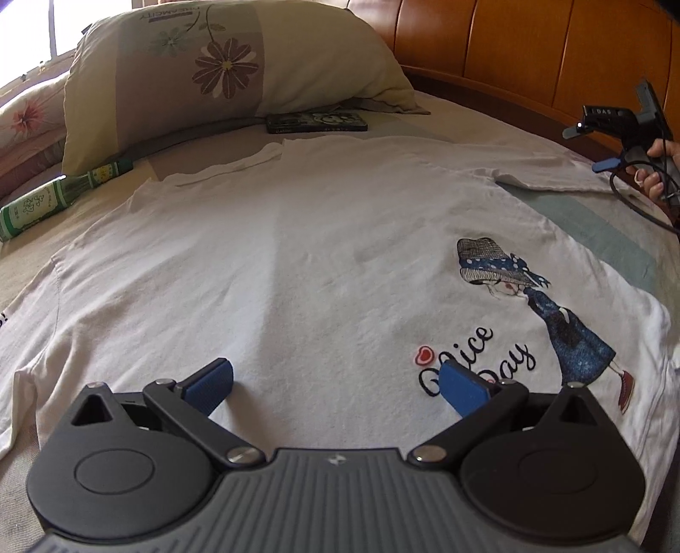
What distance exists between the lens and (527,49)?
0.477m

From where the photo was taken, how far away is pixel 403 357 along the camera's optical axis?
16.7 cm

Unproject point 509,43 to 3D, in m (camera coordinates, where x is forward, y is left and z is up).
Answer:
(0.501, -0.414, 0.583)

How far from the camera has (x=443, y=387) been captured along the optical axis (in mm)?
137

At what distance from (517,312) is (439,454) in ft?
0.551

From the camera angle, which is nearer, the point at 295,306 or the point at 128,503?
the point at 128,503

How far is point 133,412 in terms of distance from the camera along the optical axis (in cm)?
7.7

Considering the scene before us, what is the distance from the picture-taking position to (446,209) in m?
0.274

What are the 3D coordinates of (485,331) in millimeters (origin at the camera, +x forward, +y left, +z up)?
(181, -93, -27)

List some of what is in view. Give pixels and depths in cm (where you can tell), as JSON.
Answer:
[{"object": "large floral pillow", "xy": [238, 64], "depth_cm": 38.4}, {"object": "dark patterned flat case", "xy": [316, 121], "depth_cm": 45.6}, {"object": "white T-shirt", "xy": [297, 264], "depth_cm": 21.6}, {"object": "green bottle", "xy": [55, 202]}]

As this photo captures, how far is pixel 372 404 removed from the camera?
14.8 cm

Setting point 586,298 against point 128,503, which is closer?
point 128,503

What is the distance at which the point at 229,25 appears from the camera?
36.2 cm

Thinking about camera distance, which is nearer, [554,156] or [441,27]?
[554,156]

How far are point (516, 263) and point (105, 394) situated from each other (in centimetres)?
27.3

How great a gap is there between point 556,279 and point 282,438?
240 mm

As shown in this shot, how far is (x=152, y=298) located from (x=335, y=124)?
0.385 m

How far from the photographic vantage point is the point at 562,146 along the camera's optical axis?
515mm
